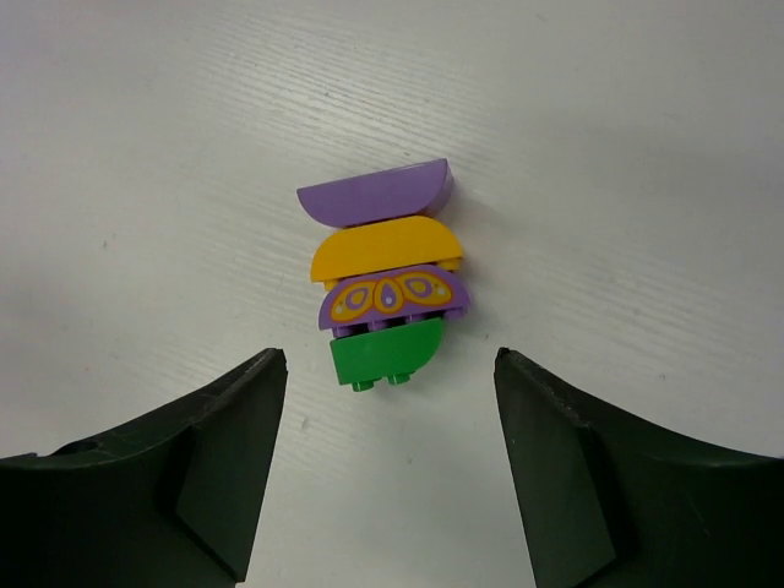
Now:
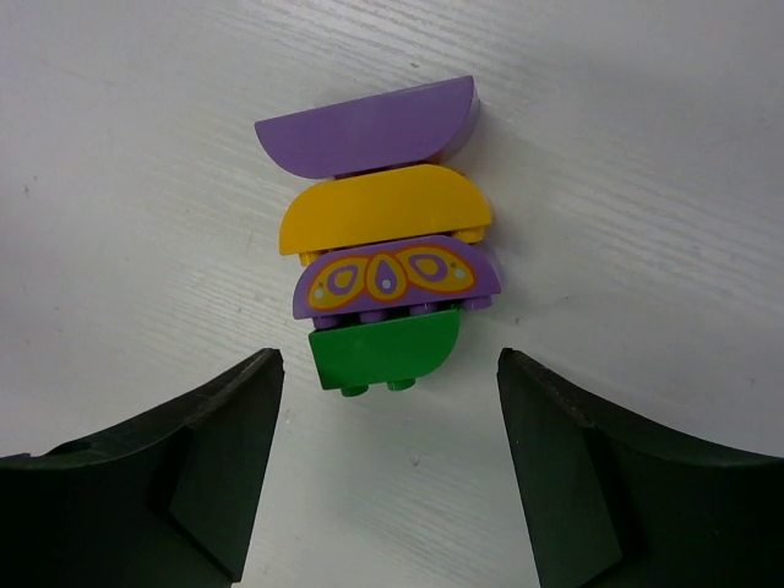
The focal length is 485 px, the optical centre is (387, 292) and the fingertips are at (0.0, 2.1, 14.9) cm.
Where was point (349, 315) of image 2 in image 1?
[360, 325]
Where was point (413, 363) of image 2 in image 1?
[408, 360]
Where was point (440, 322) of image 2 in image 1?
[428, 328]
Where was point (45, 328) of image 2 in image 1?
[104, 357]
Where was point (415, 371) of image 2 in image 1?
[410, 367]
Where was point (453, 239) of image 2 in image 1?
[437, 267]
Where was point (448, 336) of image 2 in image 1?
[434, 338]
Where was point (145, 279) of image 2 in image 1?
[193, 313]
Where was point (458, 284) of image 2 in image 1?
[440, 299]
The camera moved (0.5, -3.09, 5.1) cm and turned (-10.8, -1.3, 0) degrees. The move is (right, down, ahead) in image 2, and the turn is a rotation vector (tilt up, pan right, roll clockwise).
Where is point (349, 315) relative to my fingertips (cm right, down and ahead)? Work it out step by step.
Same point in image 1: (360, 325)
Lens distortion: small
Corrected for the turn = (360, 325) rotated by (10.8, 1.3, 0) degrees = (371, 233)
Parallax in y = 233 − 315 = -82 px
Pixels from centre = 233 − 292 = -59 px
Depth = (focal length × move down − pixels from centre × move ahead) ÷ parallax = (485 × (-3.09) − (-59) × 5.1) ÷ (-82) = (-1498.65 − (-300.9)) ÷ (-82) = -1197.75 ÷ (-82) = 14.6 cm
Right of the camera = (x − centre x) × depth ÷ focal length = (349 − 387) × 14.6 ÷ 485 = -1.1 cm
Down from the camera = (y − centre y) × depth ÷ focal length = (315 − 292) × 14.6 ÷ 485 = 0.7 cm
From the fingertips = (right, down, depth) − fingertips = (-1.1, 0.7, 14.6) − (0.0, 2.1, 14.9) = (-1.1, -1.4, -0.3) cm
Between the fingers? maybe
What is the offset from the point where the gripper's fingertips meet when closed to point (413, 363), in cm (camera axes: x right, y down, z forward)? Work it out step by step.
Same point in image 1: (408, 360)
Lens distortion: small
Corrected for the turn = (408, 360) rotated by (10.8, 1.3, 0) degrees = (419, 268)
Parallax in y = 268 − 363 = -95 px
Pixels from centre = 268 − 292 = -24 px
Depth = (focal length × move down − pixels from centre × move ahead) ÷ parallax = (485 × (-3.09) − (-24) × 5.1) ÷ (-95) = (-1498.65 − (-122.4)) ÷ (-95) = -1376.25 ÷ (-95) = 14.5 cm
Right of the camera = (x − centre x) × depth ÷ focal length = (413 − 387) × 14.5 ÷ 485 = 0.8 cm
Down from the camera = (y − centre y) × depth ÷ focal length = (363 − 292) × 14.5 ÷ 485 = 2.1 cm
From the fingertips = (right, down, depth) − fingertips = (0.8, 2.1, 14.5) − (0.0, 2.1, 14.9) = (0.8, 0.0, -0.4) cm
Between the fingers? yes
